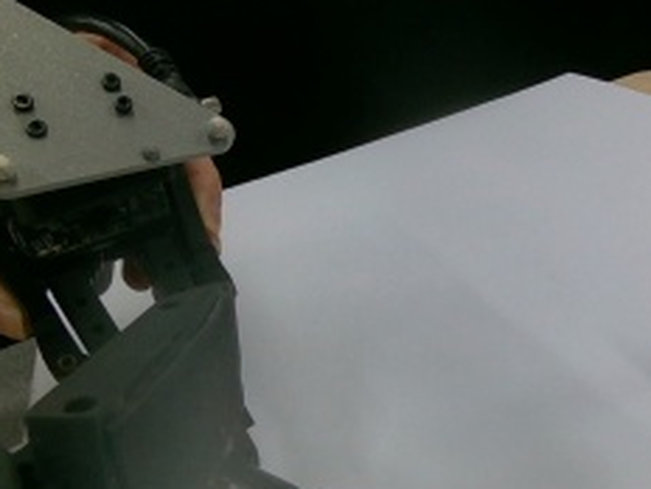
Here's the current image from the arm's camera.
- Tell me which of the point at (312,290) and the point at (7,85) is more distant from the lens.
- The point at (312,290)
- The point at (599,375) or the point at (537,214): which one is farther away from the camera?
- The point at (537,214)
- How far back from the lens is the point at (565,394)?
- 25.2 centimetres
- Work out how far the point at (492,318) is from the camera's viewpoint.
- 30.9 centimetres
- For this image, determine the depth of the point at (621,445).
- 22.2 centimetres
